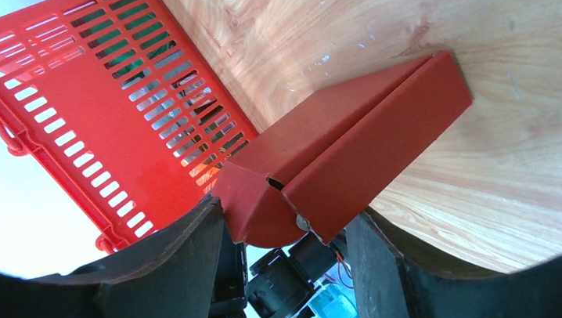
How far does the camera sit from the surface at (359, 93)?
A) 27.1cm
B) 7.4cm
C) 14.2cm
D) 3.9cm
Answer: C
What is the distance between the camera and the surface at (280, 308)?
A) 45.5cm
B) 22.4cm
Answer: A
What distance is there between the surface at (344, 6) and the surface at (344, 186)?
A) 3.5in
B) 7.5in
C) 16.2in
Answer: A
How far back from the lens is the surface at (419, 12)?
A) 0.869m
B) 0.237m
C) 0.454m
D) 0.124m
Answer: D
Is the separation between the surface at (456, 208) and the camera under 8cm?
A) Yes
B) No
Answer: B
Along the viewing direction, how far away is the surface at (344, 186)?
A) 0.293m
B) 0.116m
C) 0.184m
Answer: B
